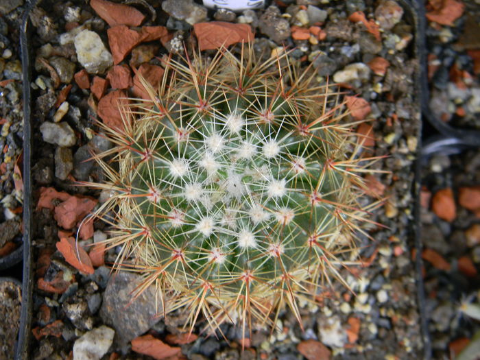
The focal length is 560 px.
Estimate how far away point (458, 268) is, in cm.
11.9
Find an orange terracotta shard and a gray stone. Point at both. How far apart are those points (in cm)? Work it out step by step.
Orange terracotta shard: pixel (221, 34), depth ≈ 11.3 cm
Gray stone: pixel (126, 310), depth ≈ 11.0 cm
Offset across the image ≈ 5.8 cm
Depth offset = 11.3 − 11.0 = 0.3 cm
Total distance = √(offset across the image² + depth offset²) = √(5.8² + 0.3²) = 5.8 cm
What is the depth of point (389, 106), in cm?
11.8
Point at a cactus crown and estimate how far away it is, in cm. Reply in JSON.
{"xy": [234, 186], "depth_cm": 9.1}
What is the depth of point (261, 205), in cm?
8.9
